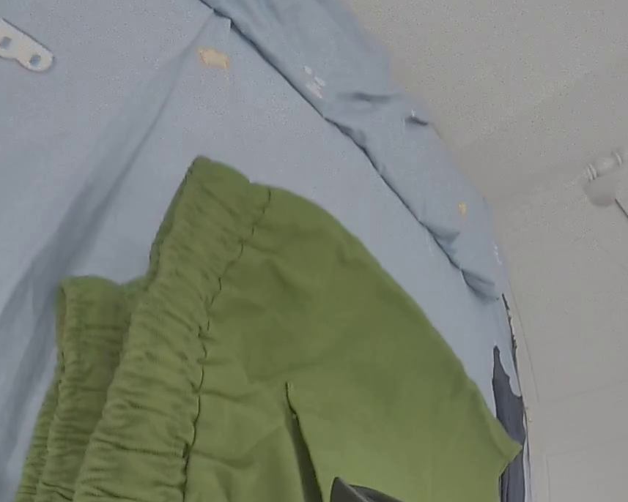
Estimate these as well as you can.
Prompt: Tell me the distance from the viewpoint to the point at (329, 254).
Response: around 17.9 cm

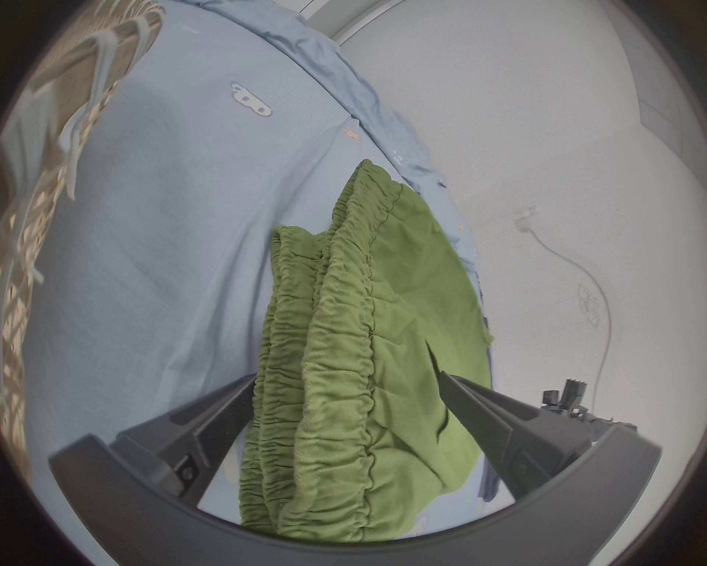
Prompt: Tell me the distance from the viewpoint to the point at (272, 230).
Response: around 10.3 cm

